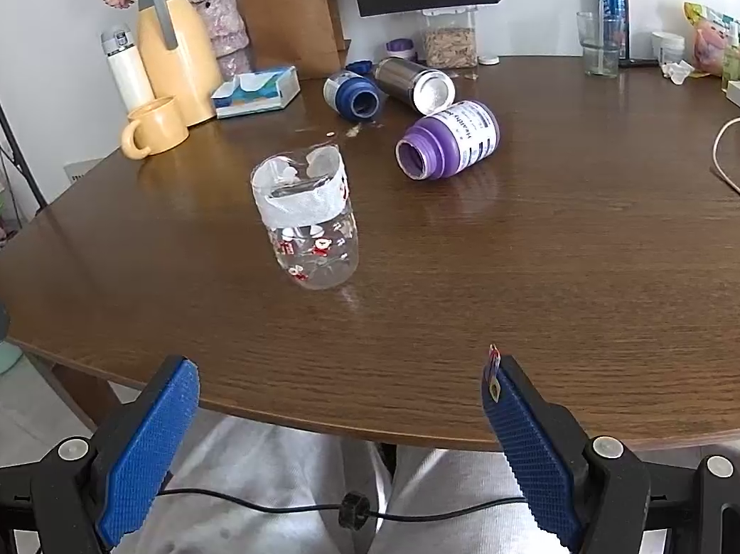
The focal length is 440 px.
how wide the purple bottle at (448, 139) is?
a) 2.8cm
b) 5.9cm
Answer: b)
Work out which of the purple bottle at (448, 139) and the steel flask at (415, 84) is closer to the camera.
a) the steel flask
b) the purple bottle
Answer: b)
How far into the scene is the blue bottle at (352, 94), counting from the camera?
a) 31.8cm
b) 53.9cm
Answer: b)
